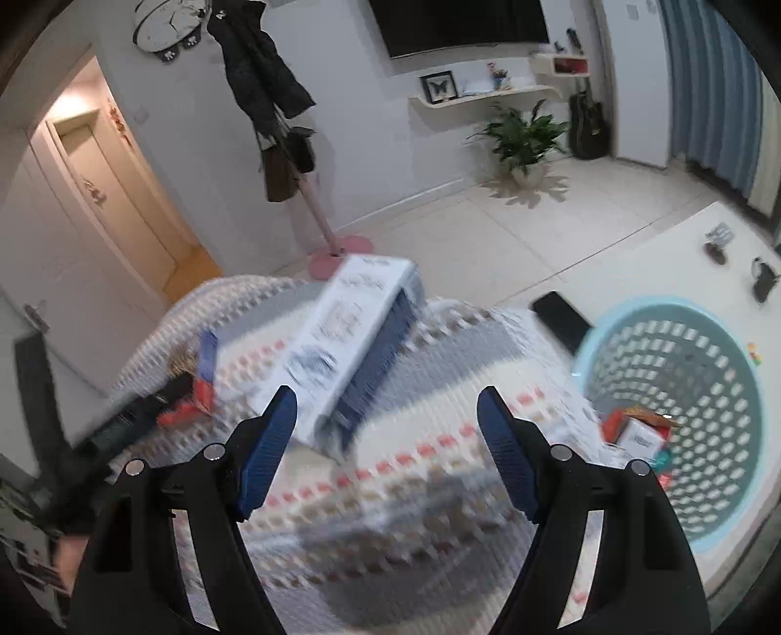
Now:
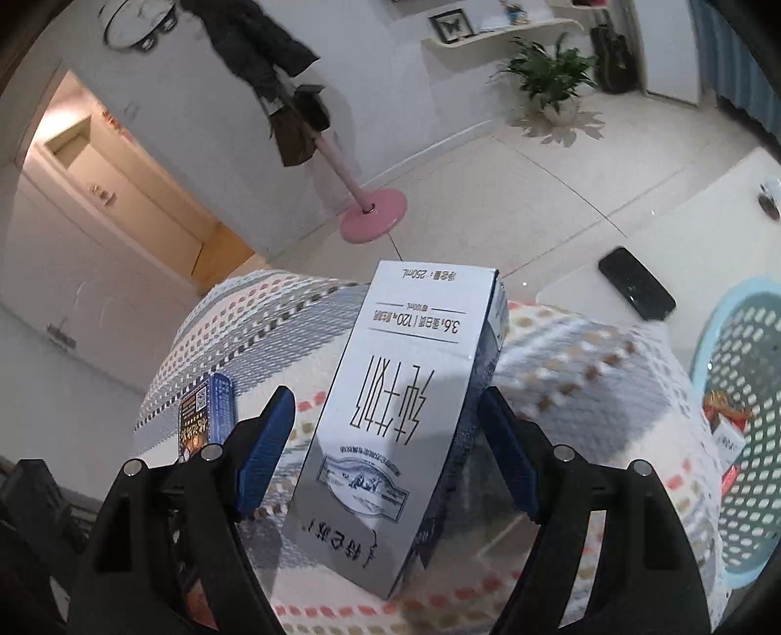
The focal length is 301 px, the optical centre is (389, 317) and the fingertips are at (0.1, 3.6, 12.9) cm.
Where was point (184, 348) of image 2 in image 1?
[172, 322]
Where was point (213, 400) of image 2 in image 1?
[199, 345]
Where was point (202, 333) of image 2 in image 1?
[191, 311]
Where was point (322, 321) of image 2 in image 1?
[288, 300]
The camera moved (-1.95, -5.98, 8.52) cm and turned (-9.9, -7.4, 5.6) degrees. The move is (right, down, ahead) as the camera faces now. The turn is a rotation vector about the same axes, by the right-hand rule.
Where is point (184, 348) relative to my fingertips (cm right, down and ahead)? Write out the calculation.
Match in image 1: (172, 322)
Lens distortion: large, but it mostly cancels out here
With the camera's turn undone = (172, 322) rotated by (9.9, 7.4, -5.6) degrees = (224, 289)
Parallax in y = 289 - 348 = -59 px
Pixels from centre = 289 - 317 = -28 px
Depth = (focal length × move down - pixels from centre × move ahead) / parallax = (301 × (-5.98) - (-28) × 8.52) / (-59) = (-1799.98 - (-238.56)) / (-59) = -1561.42 / (-59) = 26.5 cm
Right of the camera ≈ -21.9 cm
Down from the camera ≈ 3.3 cm
Offset = (right, down, depth) - fingertips = (-21.9, 3.3, 26.5) - (0.1, 3.6, 12.9) = (-22.0, -0.3, 13.6) cm
Would closing now pinch that exact spot? no
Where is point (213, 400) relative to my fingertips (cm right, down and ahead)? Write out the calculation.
Match in image 1: (199, 345)
Lens distortion: large, but it mostly cancels out here
With the camera's turn undone = (199, 345) rotated by (9.9, 7.4, -5.6) degrees = (251, 308)
Parallax in y = 308 - 400 = -92 px
Pixels from centre = 308 - 317 = -9 px
Depth = (focal length × move down - pixels from centre × move ahead) / parallax = (301 × (-5.98) - (-9) × 8.52) / (-92) = (-1799.98 - (-76.68)) / (-92) = -1723.3 / (-92) = 18.7 cm
Right of the camera ≈ -12.9 cm
Down from the camera ≈ 6.1 cm
Offset = (right, down, depth) - fingertips = (-12.9, 6.1, 18.7) - (0.1, 3.6, 12.9) = (-13.0, 2.5, 5.8) cm
Would closing now pinch that exact spot? no
